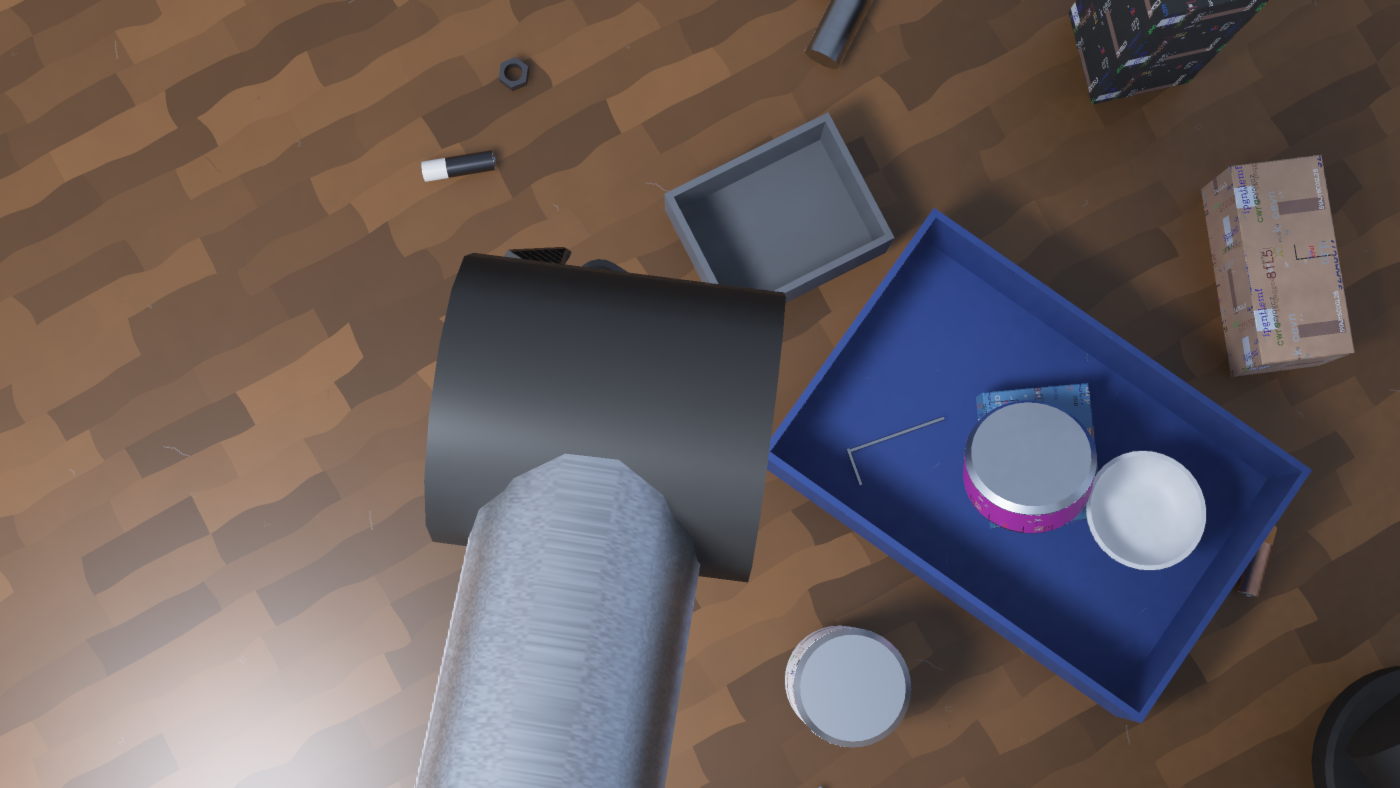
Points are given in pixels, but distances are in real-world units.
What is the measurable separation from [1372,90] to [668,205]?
1.669 ft

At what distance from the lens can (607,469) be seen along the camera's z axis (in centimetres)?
63.5

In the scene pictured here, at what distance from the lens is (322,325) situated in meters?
1.30

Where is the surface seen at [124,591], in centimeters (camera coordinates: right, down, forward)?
(-39.4, 13.5, 127.7)

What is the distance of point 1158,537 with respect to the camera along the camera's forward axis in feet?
4.10

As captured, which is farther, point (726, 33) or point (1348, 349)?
point (726, 33)

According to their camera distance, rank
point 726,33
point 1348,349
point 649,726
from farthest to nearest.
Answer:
point 726,33, point 1348,349, point 649,726

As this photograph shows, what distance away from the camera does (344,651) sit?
1273mm

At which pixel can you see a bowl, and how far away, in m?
(1146, 510), 1.253 m

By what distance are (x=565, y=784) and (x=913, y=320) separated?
2.472ft

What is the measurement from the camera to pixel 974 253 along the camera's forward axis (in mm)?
1251

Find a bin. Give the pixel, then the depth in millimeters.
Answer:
(781, 215), 1305 millimeters

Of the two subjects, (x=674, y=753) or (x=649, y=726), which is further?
(x=674, y=753)

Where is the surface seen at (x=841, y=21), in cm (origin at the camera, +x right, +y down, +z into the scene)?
(9.8, -25.9, 129.6)

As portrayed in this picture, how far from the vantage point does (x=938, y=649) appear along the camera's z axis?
4.186 ft

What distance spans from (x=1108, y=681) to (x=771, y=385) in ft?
2.33

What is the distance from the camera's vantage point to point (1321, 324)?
48.39 inches

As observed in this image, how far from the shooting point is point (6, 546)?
4.198 ft

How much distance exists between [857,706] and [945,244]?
32.7 centimetres
